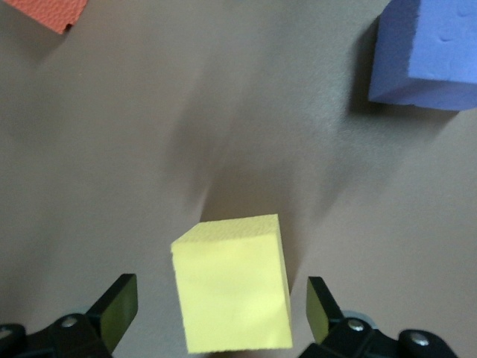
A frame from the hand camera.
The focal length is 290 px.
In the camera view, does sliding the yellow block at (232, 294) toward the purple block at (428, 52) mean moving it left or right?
right

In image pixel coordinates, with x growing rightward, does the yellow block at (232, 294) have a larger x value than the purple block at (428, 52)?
no

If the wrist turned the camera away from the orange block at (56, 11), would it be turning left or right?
right

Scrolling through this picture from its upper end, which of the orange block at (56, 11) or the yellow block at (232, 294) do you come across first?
the orange block

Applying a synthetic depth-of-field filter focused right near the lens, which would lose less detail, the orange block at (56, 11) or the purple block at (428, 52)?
the purple block

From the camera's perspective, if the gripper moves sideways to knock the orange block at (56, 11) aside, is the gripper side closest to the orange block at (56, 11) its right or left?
left

